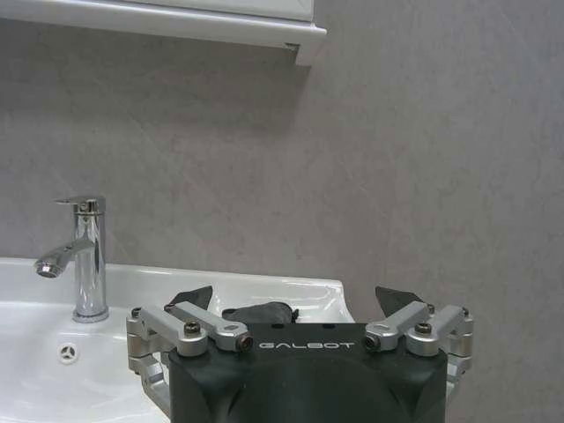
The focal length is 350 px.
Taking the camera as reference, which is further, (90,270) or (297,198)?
(297,198)

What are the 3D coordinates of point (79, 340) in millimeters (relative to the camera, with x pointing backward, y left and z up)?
(-480, 277, -175)

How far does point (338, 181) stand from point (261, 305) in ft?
0.803

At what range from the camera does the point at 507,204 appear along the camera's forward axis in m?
0.618

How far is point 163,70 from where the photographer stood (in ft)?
1.843

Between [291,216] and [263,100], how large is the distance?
7.87 inches

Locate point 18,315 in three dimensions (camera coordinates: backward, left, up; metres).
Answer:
(-0.521, 0.395, -0.153)

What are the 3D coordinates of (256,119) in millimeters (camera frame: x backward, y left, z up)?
(-578, 34, 161)

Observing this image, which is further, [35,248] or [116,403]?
[35,248]

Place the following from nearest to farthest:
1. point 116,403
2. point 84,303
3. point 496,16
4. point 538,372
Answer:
point 116,403 → point 84,303 → point 496,16 → point 538,372

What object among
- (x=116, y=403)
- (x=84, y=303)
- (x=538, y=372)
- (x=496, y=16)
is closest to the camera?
(x=116, y=403)

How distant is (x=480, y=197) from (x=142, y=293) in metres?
0.613

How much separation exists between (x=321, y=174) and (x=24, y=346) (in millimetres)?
509

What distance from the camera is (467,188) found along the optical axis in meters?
0.610

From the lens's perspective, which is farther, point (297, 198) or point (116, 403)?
point (297, 198)

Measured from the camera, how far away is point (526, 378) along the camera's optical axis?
656 mm

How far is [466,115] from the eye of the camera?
1.955 ft

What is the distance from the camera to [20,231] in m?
0.579

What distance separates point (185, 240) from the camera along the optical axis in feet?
1.947

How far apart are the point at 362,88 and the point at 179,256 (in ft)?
1.391

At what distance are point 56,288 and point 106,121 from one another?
0.287 m

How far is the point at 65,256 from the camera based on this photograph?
43.5 centimetres

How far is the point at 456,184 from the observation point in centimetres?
60.9
